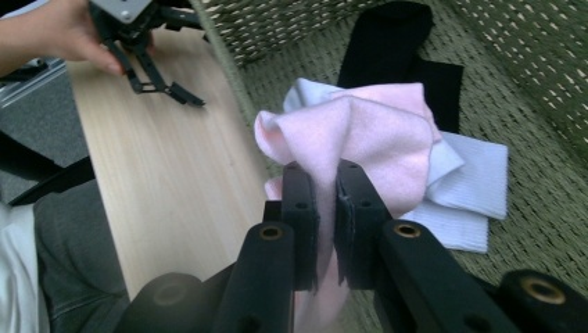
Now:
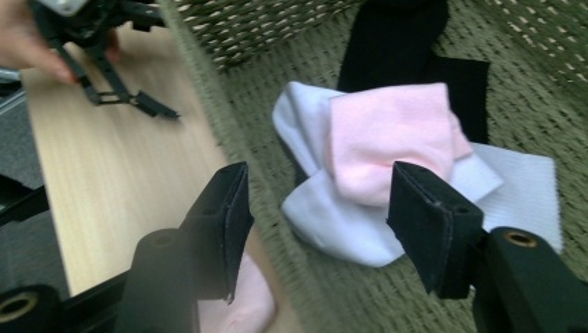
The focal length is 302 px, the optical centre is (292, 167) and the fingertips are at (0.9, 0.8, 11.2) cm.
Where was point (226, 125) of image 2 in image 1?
[251, 112]
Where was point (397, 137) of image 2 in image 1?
[382, 126]
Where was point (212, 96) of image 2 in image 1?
[241, 89]
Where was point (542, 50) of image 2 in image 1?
[508, 57]
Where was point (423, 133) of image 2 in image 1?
[403, 124]
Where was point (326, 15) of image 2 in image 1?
[330, 22]
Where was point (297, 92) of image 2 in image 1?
[304, 87]
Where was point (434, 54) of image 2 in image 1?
[419, 58]
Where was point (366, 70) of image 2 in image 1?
[362, 69]
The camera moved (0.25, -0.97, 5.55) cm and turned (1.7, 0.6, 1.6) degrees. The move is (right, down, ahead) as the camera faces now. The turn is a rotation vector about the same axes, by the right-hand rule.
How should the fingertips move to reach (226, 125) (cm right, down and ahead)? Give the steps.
Match in image 1: (251, 112)
Lens distortion: small
With the camera's turn undone = (251, 112) rotated by (-1.7, -0.6, -1.6) degrees = (247, 122)
Disparity in x = 247 - 226 = 21 px
Pixels from centre = 247 - 292 = -45 px
Depth = (focal length * move right - pixels from centre * move ahead) / disparity = (302 * 0.25 - (-45) * 5.55) / 21 = (75.5 - (-249.75)) / 21 = 325.25 / 21 = 15.5 cm
Right of the camera = (x - centre x) * depth / focal length = (226 - 292) * 15.5 / 302 = -3.4 cm
Down from the camera = (y - centre y) * depth / focal length = (125 - 167) * 15.5 / 302 = -2.2 cm
Offset = (right, down, depth) - fingertips = (-3.4, -2.2, 15.5) - (0.9, 0.8, 11.2) = (-4.3, -3.0, 4.3) cm
Would closing now pinch that exact spot? no
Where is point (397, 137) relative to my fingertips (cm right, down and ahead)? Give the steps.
Match in image 1: (382, 126)
Lens distortion: small
With the camera's turn undone = (382, 126) rotated by (-1.7, -0.6, -1.6) degrees = (377, 133)
Disparity in x = 377 - 397 = -20 px
Pixels from centre = 377 - 292 = 85 px
Depth = (focal length * move right - pixels from centre * move ahead) / disparity = (302 * 0.25 - 85 * 5.55) / (-20) = (75.5 - 471.75) / (-20) = -396.25 / (-20) = 19.8 cm
Right of the camera = (x - centre x) * depth / focal length = (397 - 292) * 19.8 / 302 = 6.9 cm
Down from the camera = (y - centre y) * depth / focal length = (137 - 167) * 19.8 / 302 = -2.0 cm
Offset = (right, down, depth) - fingertips = (6.9, -2.0, 19.8) - (0.9, 0.8, 11.2) = (6.0, -2.8, 8.6) cm
Would closing now pinch that exact spot? no
